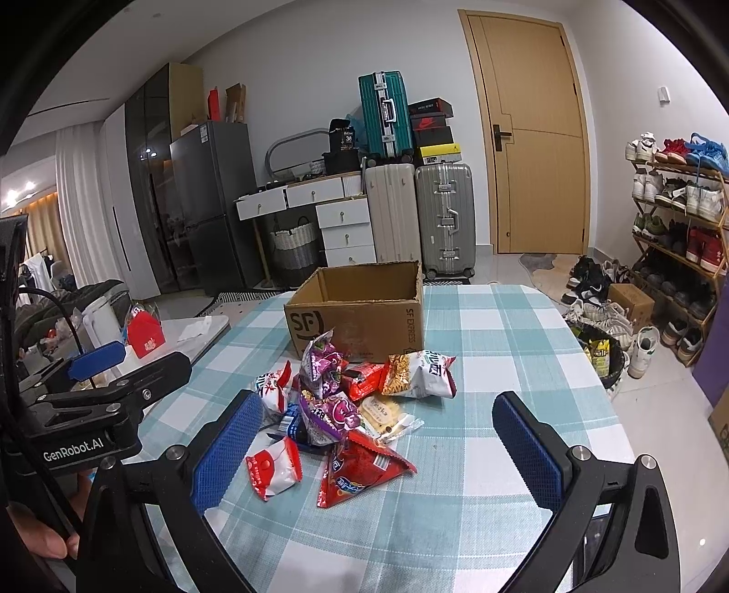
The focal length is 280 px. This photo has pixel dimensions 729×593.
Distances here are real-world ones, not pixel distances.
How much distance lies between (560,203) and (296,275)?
264.0cm

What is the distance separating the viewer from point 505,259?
7.932 feet

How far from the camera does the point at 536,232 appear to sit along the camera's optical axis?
2.38 m

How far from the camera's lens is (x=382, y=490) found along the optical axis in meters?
0.27

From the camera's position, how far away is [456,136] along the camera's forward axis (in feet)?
6.96

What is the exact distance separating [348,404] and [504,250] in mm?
2686

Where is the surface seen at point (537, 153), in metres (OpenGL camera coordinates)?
(1.530, 1.549, -2.019)

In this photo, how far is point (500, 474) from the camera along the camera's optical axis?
0.849 feet

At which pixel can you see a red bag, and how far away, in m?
(359, 475), 0.246 m

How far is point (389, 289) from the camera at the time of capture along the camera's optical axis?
1.911ft

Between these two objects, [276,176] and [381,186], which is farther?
[276,176]

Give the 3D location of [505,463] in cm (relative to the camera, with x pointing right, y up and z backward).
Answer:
(15.0, -17.2, -27.1)

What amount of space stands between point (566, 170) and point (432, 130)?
4.692 ft

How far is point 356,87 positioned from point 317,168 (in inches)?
34.93

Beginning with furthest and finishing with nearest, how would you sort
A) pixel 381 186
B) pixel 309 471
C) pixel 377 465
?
1. pixel 381 186
2. pixel 309 471
3. pixel 377 465

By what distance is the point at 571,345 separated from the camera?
16.86 inches

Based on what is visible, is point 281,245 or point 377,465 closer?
point 377,465

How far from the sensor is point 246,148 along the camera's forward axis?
2.15 m
